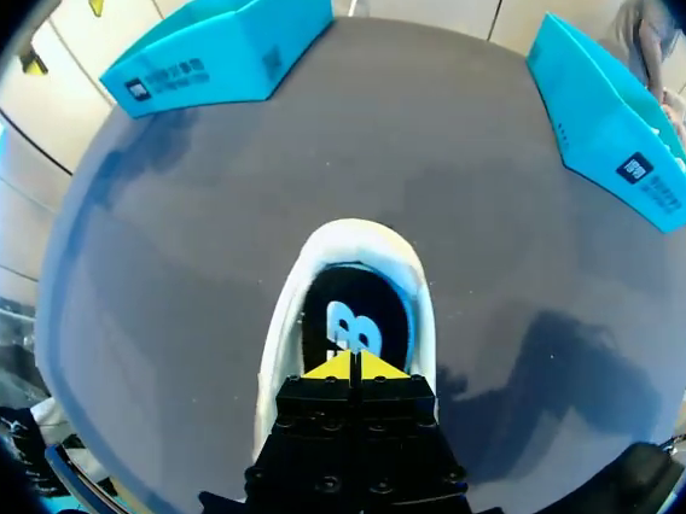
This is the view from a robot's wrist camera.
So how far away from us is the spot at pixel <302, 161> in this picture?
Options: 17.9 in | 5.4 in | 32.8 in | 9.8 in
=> 9.8 in
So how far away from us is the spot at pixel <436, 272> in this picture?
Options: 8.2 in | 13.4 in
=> 8.2 in
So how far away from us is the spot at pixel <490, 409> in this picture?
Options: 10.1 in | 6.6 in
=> 6.6 in
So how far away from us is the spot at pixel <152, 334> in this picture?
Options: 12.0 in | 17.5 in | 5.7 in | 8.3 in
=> 8.3 in
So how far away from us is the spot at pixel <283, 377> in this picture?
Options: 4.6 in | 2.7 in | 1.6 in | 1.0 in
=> 4.6 in
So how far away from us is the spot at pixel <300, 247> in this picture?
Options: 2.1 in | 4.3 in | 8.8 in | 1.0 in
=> 8.8 in
